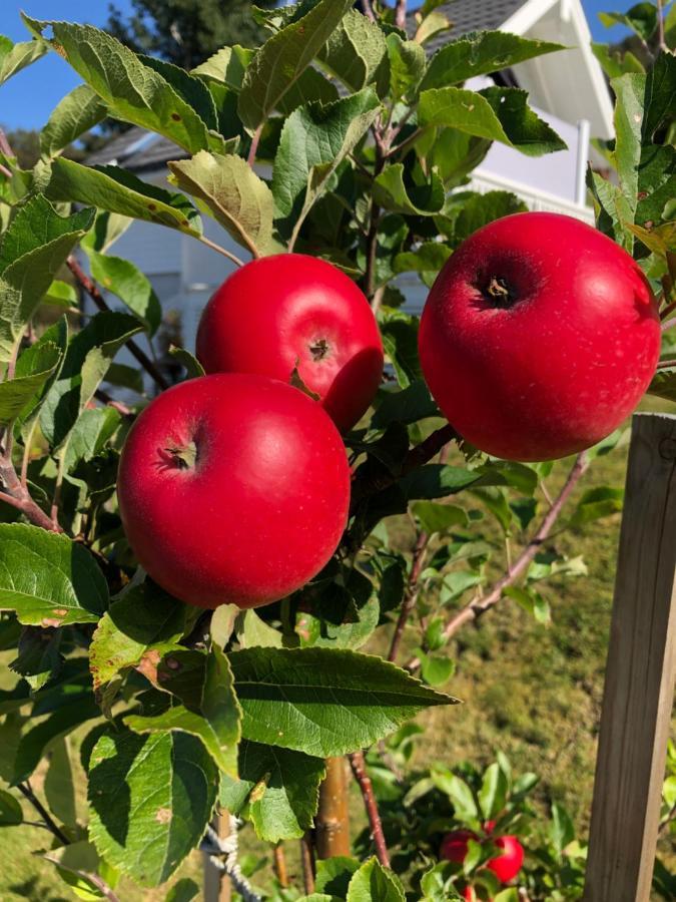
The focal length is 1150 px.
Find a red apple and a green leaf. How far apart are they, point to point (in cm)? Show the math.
Red apple: pixel (539, 337), depth ≈ 35.3 cm
Green leaf: pixel (323, 699), depth ≈ 36.2 cm
Offset in the image plane ≈ 13.1 cm
Depth offset = 36.2 − 35.3 = 0.9 cm
Distance = √(offset in the image plane² + depth offset²) = √(13.1² + 0.9²) = 13.1 cm
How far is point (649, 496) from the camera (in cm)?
51.5
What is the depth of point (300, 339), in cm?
39.2
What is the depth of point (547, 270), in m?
0.36
